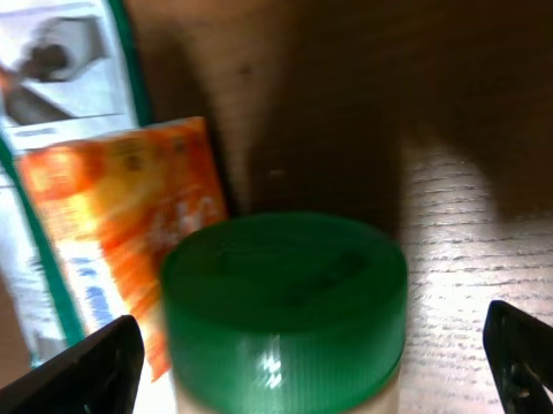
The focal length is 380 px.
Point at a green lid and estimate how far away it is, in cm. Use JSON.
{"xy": [286, 282], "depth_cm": 8.9}
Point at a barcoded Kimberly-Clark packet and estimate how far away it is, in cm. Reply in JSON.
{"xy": [43, 86], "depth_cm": 13.6}
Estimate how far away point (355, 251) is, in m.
0.10
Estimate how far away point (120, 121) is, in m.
0.14
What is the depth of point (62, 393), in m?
0.07
